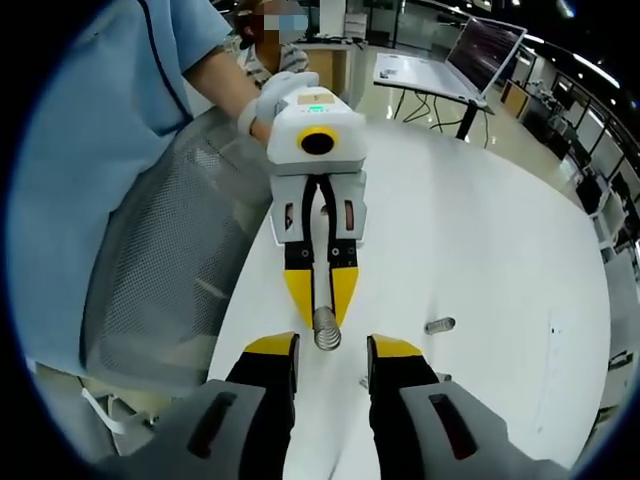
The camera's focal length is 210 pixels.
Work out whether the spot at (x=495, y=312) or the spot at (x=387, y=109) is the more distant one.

The spot at (x=387, y=109)

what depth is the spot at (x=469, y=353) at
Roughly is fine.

0.22 m

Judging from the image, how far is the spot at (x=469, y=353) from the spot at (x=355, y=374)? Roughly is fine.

0.16 m

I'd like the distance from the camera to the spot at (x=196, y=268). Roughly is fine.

0.26 m

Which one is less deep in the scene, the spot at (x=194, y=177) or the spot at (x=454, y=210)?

The spot at (x=194, y=177)

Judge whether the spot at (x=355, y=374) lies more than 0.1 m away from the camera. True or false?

True

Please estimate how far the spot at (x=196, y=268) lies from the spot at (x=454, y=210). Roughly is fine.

0.43 m

